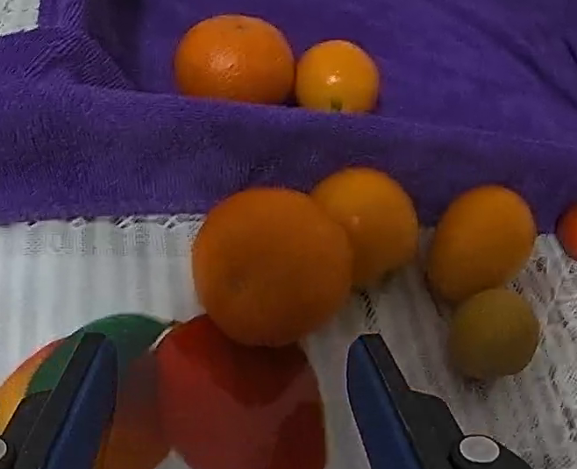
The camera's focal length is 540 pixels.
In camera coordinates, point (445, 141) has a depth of 16 cm.
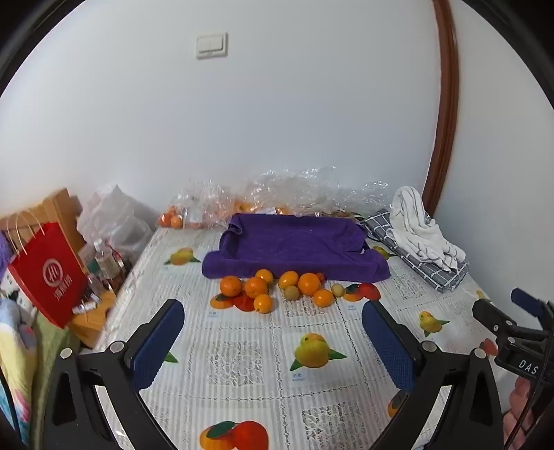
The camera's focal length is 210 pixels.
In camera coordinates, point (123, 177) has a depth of 58 cm.
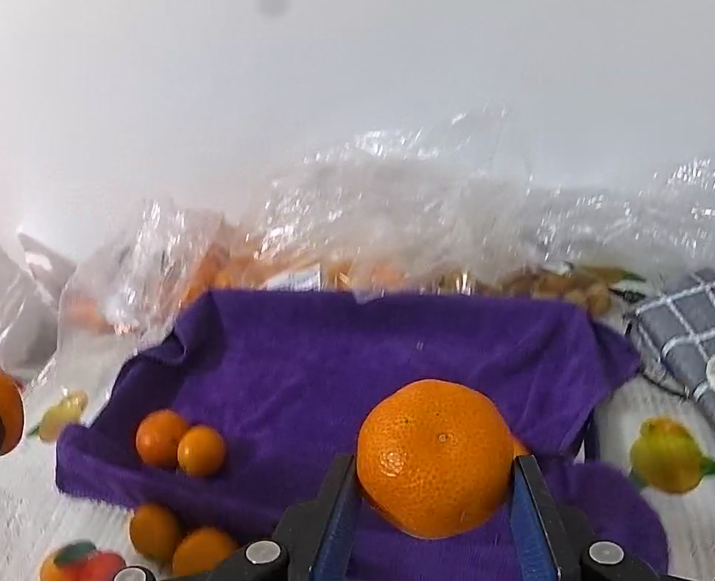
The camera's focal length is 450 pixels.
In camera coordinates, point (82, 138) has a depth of 50 cm.
